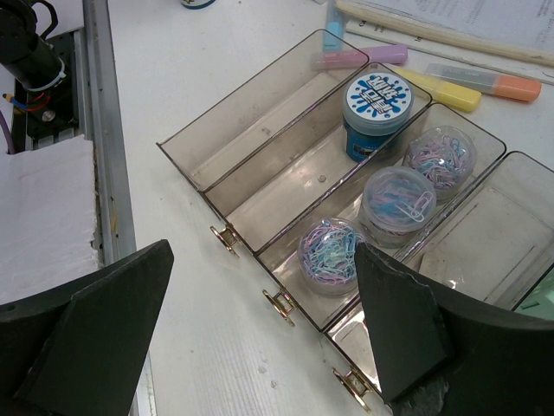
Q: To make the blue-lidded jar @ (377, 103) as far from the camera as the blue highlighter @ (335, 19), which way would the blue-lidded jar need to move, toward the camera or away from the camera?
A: away from the camera
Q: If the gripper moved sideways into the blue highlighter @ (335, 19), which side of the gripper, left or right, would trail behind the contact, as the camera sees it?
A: left
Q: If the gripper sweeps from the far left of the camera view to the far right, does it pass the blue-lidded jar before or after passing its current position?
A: after
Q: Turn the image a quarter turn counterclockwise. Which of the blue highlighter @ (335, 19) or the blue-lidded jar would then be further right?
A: the blue-lidded jar
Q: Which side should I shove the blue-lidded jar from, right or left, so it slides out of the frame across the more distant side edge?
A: right
